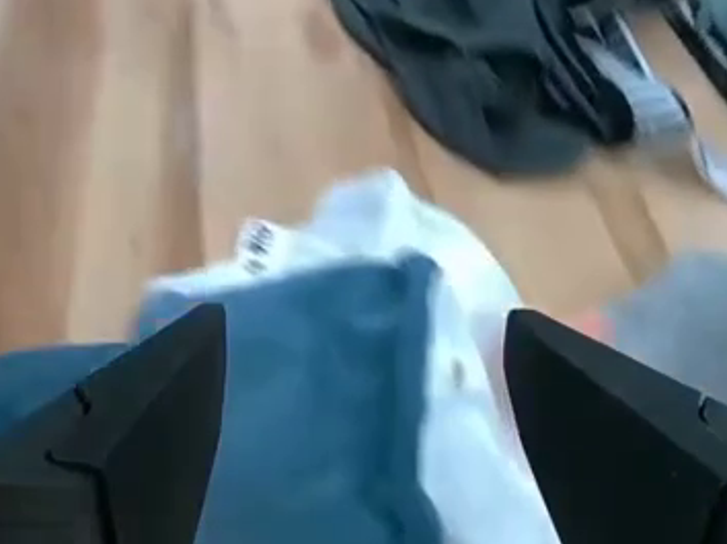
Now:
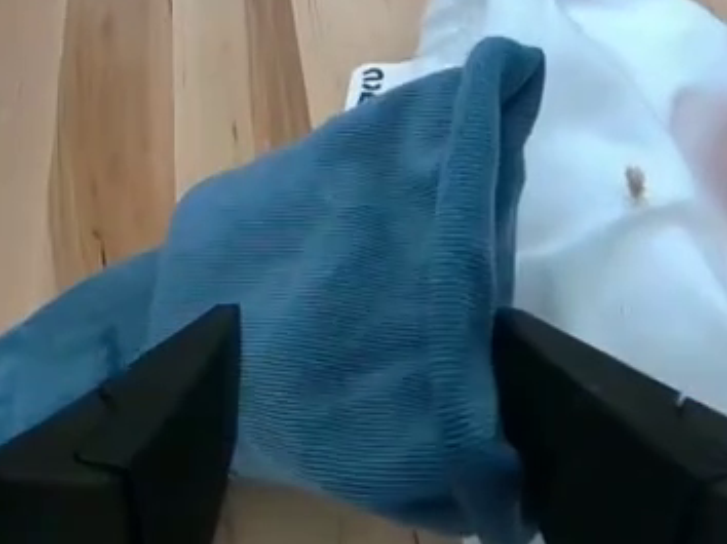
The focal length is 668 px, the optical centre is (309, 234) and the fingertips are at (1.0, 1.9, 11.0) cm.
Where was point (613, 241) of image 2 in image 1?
[448, 410]
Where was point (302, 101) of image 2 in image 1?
[200, 235]
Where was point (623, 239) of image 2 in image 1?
[447, 413]
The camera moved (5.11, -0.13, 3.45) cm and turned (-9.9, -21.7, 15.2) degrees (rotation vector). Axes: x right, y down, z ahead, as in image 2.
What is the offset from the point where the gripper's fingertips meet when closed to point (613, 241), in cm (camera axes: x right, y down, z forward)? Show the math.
In image 1: (448, 410)
Lens distortion: small
With the camera's turn undone = (448, 410) rotated by (9.9, 21.7, -15.2) degrees = (774, 226)
Parallax in x = 774 - 613 = 161 px
Pixels from centre = 774 - 309 = 465 px
Depth = (focal length × move right - pixels from centre × move ahead) / parallax = (668 × 5.11 - 465 × 3.45) / 161 = (3413.48 - 1604.25) / 161 = 1809.23 / 161 = 11.2 cm
Right of the camera = (x - centre x) × depth / focal length = (613 - 309) × 11.2 / 668 = 5.1 cm
Down from the camera = (y - centre y) × depth / focal length = (241 - 234) × 11.2 / 668 = 0.1 cm
From the fingertips = (right, down, depth) - fingertips = (5.1, 0.1, 11.2) - (1.0, 1.9, 11.0) = (4.1, -1.8, 0.2) cm
If I closed now, would that point be between the fingertips? maybe
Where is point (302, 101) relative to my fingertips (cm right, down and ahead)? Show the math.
In image 1: (200, 235)
Lens distortion: small
With the camera's turn undone = (200, 235) rotated by (9.9, 21.7, -15.2) degrees = (442, 113)
Parallax in x = 442 - 302 = 140 px
Pixels from centre = 442 - 309 = 133 px
Depth = (focal length × move right - pixels from centre × move ahead) / parallax = (668 × 5.11 - 133 × 3.45) / 140 = (3413.48 - 458.85) / 140 = 2954.63 / 140 = 21.1 cm
Right of the camera = (x - centre x) × depth / focal length = (302 - 309) × 21.1 / 668 = -0.2 cm
Down from the camera = (y - centre y) × depth / focal length = (101 - 234) × 21.1 / 668 = -4.2 cm
From the fingertips = (right, down, depth) - fingertips = (-0.2, -4.2, 21.1) - (1.0, 1.9, 11.0) = (-1.2, -6.1, 10.1) cm
If I closed now, would that point be between the fingertips? no
